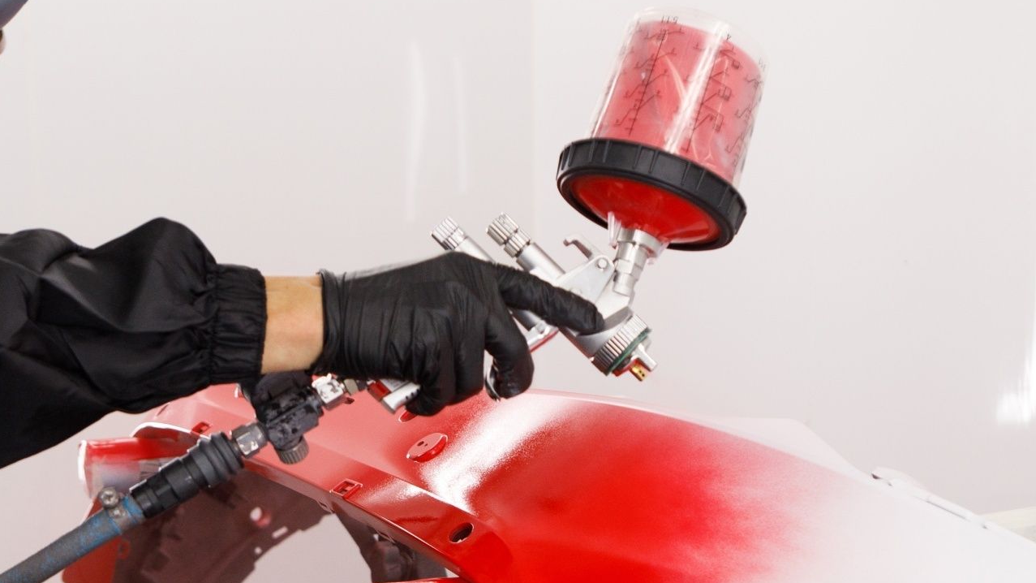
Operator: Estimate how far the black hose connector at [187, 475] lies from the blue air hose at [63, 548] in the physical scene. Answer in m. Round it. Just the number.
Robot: 0.11
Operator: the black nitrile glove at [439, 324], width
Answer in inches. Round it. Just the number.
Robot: 3
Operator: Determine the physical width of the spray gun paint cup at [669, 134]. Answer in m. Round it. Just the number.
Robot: 0.10
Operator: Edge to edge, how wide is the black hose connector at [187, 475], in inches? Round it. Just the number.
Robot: 1
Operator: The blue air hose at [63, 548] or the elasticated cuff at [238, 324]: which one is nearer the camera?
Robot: elasticated cuff
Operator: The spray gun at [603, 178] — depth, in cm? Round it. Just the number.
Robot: 119
